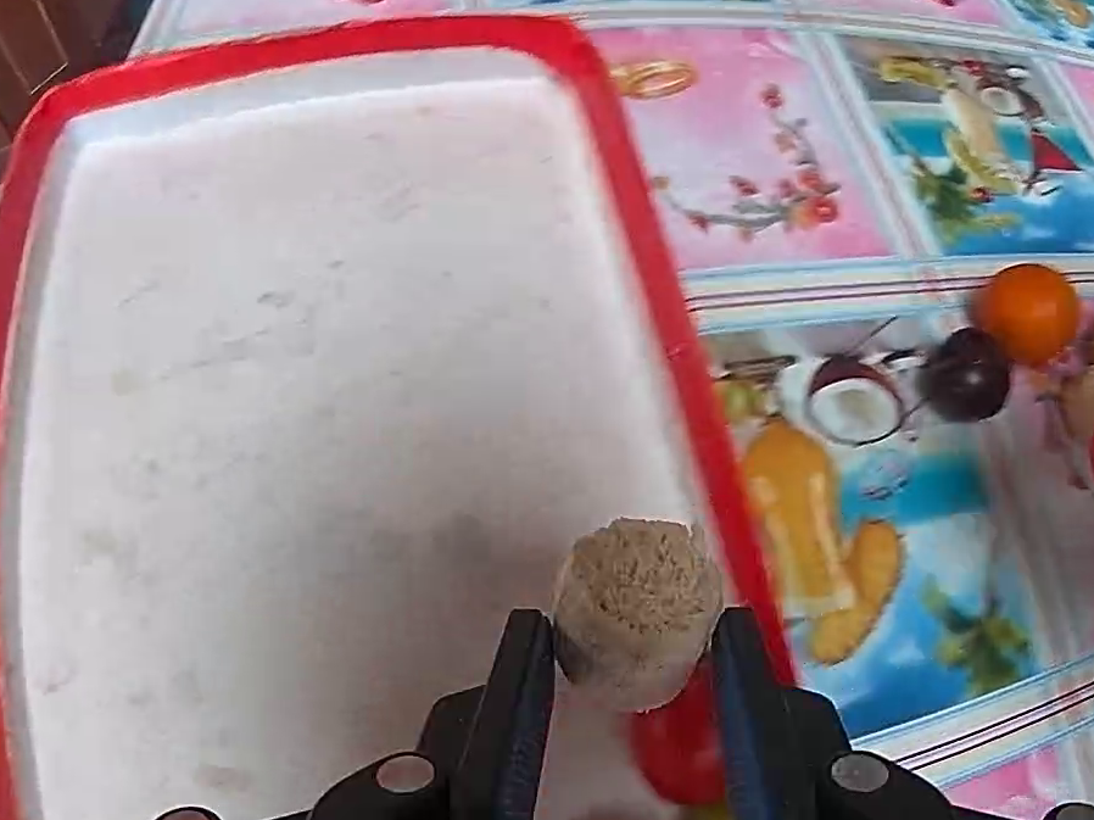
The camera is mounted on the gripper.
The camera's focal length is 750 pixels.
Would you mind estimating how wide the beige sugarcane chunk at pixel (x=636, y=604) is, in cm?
2.5 centimetres.

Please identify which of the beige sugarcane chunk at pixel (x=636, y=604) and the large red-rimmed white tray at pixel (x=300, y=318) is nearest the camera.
The beige sugarcane chunk.

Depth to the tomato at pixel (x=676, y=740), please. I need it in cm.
15.4 centimetres.

